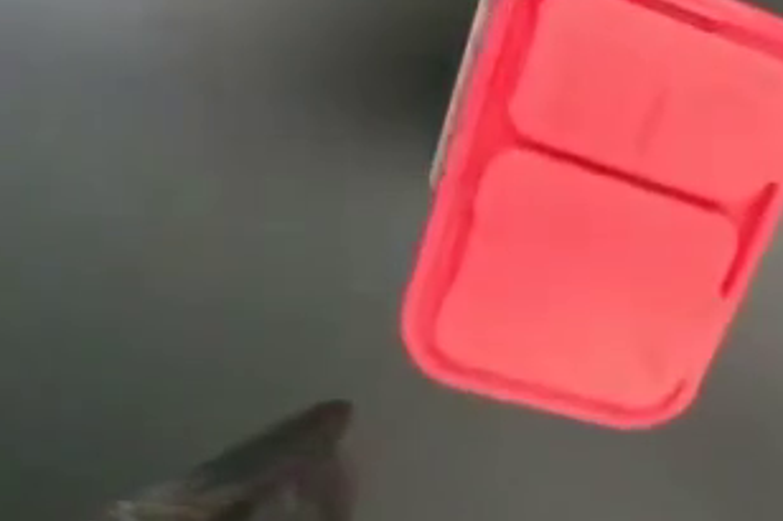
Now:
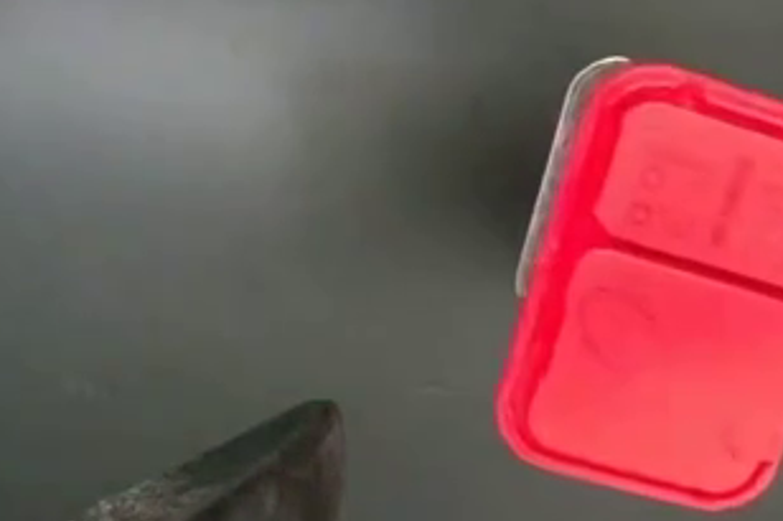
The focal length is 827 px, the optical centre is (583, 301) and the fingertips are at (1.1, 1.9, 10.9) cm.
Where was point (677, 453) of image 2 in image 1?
[594, 369]
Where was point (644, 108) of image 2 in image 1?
out of view
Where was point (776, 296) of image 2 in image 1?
[703, 207]
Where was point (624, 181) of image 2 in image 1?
[542, 77]
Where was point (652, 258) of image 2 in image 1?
[571, 163]
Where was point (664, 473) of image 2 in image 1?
[581, 390]
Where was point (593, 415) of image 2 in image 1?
[506, 329]
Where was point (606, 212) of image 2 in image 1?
[522, 111]
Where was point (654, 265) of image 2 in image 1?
[573, 171]
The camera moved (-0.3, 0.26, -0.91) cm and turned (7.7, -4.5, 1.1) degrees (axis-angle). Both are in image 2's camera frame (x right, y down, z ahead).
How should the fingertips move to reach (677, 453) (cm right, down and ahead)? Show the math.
Match in image 1: (594, 369)
Lens distortion: small
With the camera's turn undone = (594, 369) rotated by (-7.7, 4.5, -1.1) degrees = (663, 483)
Parallax in y = 483 - 453 = 30 px
Pixels from centre = 483 - 301 = 182 px
Depth = (focal length * move down - pixels from centre * move ahead) / parallax = (827 * 0.26 - 182 * (-0.91)) / 30 = (215.02 - (-165.62)) / 30 = 380.64 / 30 = 12.7 cm
Right of the camera = (x - centre x) * depth / focal length = (677 - 583) * 12.7 / 827 = 1.4 cm
Down from the camera = (y - centre y) * depth / focal length = (453 - 301) * 12.7 / 827 = 2.3 cm
Offset = (right, down, depth) - fingertips = (1.4, 2.3, 12.7) - (1.1, 1.9, 10.9) = (0.3, 0.4, 1.8) cm
Would the fingertips close on that exact spot? maybe
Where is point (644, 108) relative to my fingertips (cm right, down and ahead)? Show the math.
Match in image 1: out of view, so can't triangulate
Depth: about 11.1 cm
Right of the camera = (x - centre x) * depth / focal length = (644 - 583) * 11.1 / 827 = 0.8 cm
Down from the camera = (y - centre y) * depth / focal length = (108 - 301) * 11.1 / 827 = -2.6 cm
Offset = (right, down, depth) - fingertips = (0.8, -2.6, 11.1) - (1.1, 1.9, 10.9) = (-0.3, -4.5, 0.2) cm
Would the fingertips close on that exact spot? no
